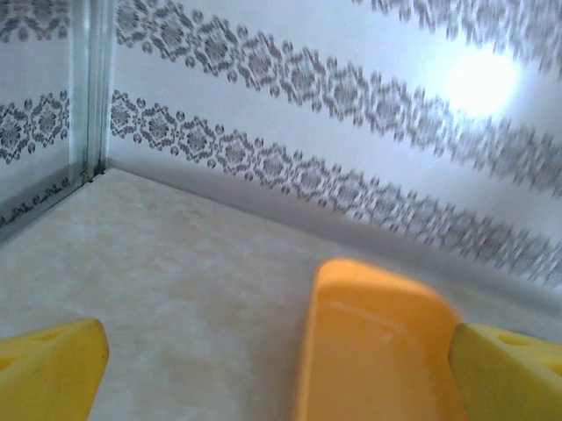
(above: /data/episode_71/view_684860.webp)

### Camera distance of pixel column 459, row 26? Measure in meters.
0.399 metres

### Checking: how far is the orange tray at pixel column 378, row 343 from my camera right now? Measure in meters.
0.371 metres

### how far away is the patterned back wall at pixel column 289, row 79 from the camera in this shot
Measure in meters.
0.453 metres

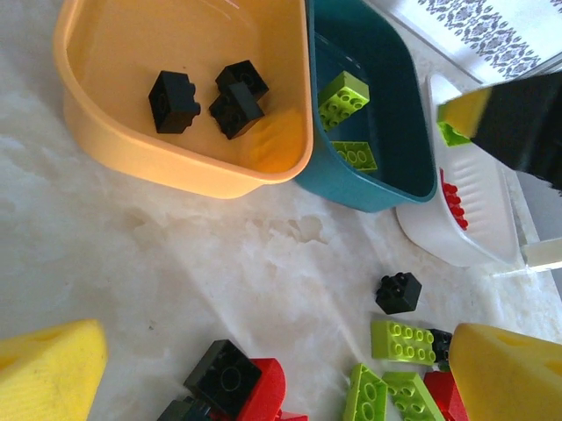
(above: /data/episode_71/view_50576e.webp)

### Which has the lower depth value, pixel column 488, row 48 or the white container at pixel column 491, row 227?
the white container at pixel column 491, row 227

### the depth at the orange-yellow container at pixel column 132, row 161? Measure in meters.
0.201 metres

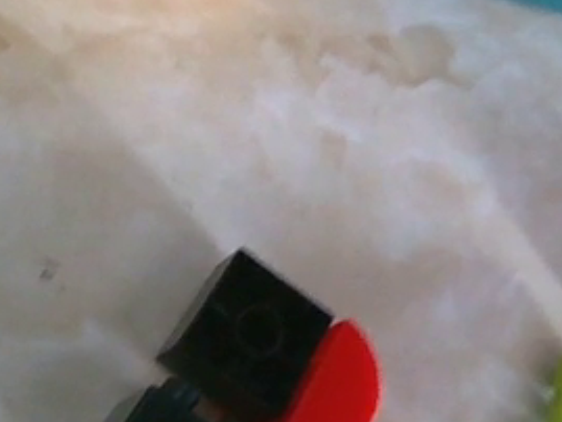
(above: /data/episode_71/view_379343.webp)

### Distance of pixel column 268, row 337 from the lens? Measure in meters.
0.213 metres

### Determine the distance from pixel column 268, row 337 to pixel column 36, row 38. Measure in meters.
0.108 metres

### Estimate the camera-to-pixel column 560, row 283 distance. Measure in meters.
0.292 metres

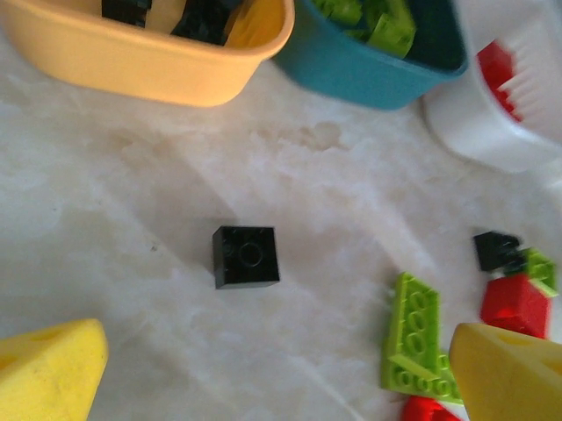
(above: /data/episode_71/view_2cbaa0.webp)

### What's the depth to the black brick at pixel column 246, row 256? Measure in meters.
0.187 metres

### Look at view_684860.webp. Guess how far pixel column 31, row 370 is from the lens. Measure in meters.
0.067 metres

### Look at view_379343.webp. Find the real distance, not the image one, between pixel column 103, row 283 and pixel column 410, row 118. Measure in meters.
0.124 metres

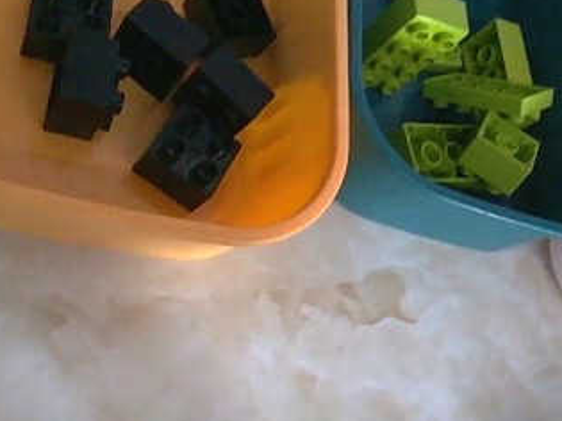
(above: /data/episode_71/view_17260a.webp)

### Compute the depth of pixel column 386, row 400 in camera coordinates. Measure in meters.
0.319 metres

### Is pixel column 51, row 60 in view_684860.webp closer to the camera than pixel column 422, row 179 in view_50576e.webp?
no

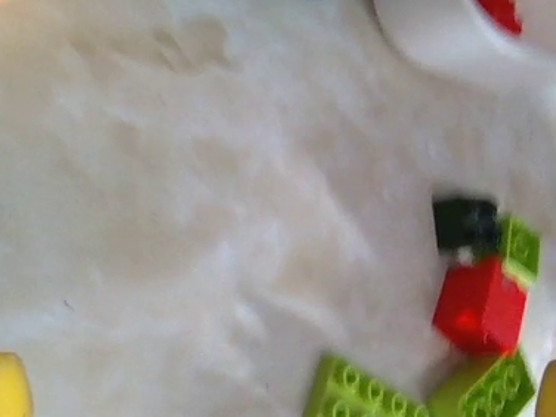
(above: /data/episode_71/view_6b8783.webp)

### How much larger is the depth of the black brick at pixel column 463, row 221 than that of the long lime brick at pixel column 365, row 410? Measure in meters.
0.055 metres

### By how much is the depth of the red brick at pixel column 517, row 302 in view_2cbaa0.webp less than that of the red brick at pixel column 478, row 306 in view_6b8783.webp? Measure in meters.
0.046 metres

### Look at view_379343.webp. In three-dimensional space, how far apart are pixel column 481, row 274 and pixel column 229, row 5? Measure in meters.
0.124 metres

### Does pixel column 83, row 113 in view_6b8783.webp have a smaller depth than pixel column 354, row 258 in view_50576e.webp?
yes

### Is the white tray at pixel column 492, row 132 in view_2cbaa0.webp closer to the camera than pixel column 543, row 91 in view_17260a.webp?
yes

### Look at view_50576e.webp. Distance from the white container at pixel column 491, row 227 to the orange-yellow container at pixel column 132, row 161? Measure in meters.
0.430 metres

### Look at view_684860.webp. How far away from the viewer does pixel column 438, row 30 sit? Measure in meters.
0.403 metres

